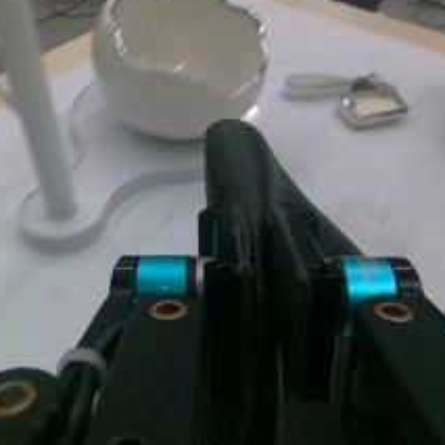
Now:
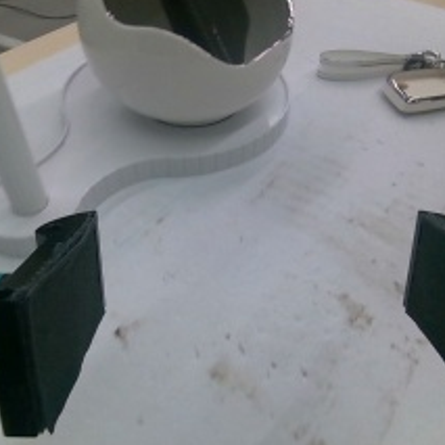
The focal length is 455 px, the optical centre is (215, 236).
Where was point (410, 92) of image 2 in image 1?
[359, 110]
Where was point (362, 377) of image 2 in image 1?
hidden
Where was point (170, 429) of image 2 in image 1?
hidden
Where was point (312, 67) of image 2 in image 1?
[278, 88]
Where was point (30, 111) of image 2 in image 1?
hidden
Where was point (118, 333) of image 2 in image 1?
hidden
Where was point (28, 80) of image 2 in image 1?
hidden
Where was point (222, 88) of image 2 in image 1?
[215, 113]
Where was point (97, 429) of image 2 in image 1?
hidden
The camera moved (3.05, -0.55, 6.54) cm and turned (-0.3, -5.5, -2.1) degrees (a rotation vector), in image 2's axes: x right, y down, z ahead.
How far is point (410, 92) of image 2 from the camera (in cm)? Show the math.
Same point in image 1: (359, 110)
Lens distortion: small
Corrected for the turn = (359, 110) rotated by (0.3, 5.5, 2.1) degrees = (414, 109)
Parallax in y = 109 - 92 = 17 px
Pixels from centre = 109 - 236 = -127 px
Depth = (focal length * move down - pixels from centre * move ahead) / parallax = (455 * (-0.55) - (-127) * 6.54) / 17 = (-250.25 - (-830.58)) / 17 = 580.33 / 17 = 34.1 cm
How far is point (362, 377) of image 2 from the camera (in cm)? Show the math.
Same point in image 1: hidden, so can't triangulate
Depth: about 20.6 cm
